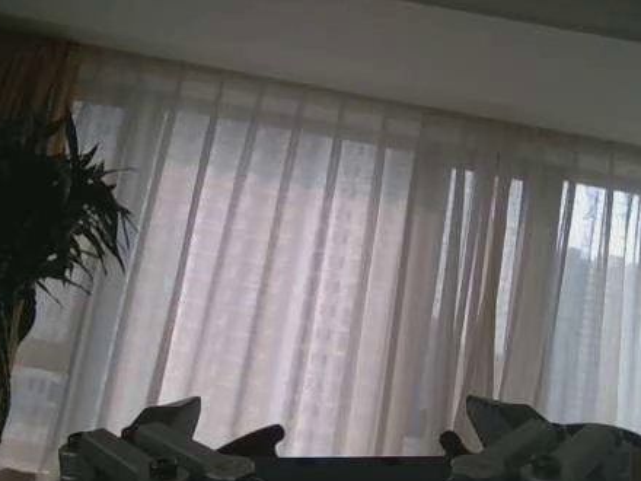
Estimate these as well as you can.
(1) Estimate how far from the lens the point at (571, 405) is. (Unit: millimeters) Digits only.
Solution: 2414
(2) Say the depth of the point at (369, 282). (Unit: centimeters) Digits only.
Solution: 246.7
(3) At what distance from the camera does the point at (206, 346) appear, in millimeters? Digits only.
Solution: 2363
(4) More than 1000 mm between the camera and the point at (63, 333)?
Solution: Yes
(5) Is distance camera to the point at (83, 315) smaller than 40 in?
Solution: No
